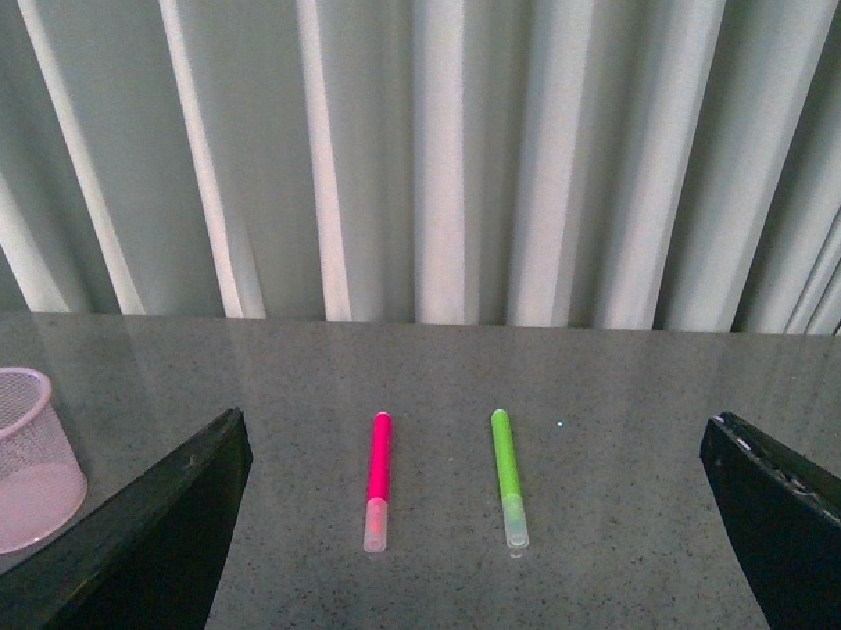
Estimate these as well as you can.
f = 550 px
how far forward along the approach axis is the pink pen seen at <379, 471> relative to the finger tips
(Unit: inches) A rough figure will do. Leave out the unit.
9

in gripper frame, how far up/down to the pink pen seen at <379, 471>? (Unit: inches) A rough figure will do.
10 down

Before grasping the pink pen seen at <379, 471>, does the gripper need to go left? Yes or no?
yes

